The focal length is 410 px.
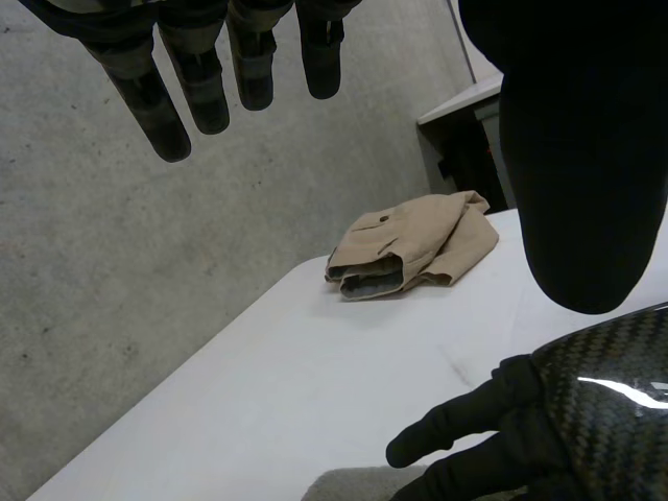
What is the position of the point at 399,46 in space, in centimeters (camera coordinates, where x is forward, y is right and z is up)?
(170.7, 26.8, 87.0)

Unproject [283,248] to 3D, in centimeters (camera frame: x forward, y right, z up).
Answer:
(95.5, -12.0, 1.2)

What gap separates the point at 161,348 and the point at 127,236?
0.635 feet

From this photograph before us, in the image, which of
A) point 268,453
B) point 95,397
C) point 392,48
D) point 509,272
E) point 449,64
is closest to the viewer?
point 268,453

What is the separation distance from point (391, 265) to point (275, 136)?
559mm

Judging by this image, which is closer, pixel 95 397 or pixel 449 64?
pixel 95 397

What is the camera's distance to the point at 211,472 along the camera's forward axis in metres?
0.392

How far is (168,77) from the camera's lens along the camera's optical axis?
784mm

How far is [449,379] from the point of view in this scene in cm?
37.0

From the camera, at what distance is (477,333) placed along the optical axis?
0.415 metres

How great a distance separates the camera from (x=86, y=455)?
548mm

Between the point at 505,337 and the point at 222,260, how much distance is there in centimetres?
57.5

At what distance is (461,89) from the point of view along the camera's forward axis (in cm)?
231.5

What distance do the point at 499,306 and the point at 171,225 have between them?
568mm

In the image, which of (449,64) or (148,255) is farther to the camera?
(449,64)

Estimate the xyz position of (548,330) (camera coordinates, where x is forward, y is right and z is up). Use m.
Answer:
(0.374, 0.196, -0.070)

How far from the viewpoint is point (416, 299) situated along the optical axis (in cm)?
54.0

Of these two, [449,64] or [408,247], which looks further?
[449,64]

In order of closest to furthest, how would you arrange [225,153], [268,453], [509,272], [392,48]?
[268,453]
[509,272]
[225,153]
[392,48]

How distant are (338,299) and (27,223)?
1.499 feet

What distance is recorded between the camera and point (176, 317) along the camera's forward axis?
71.4cm

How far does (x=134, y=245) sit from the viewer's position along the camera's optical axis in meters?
0.676

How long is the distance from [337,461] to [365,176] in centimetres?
106.0
